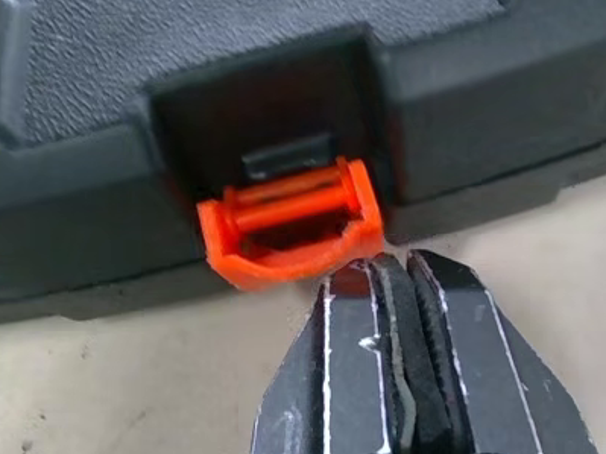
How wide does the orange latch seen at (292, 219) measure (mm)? Approx. 14 mm.
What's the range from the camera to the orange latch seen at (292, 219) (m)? Approx. 0.084 m.
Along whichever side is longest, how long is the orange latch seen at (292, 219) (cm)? Approx. 2.4 cm.
